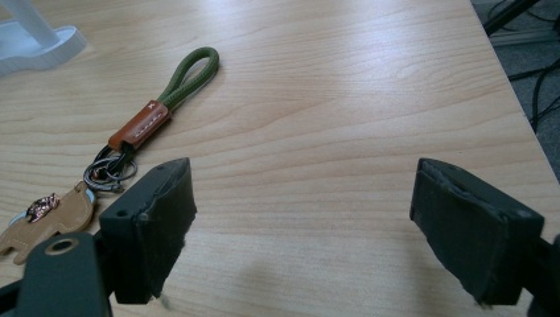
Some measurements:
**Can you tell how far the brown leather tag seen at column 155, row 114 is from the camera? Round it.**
18 cm

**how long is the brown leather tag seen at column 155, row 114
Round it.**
4 cm

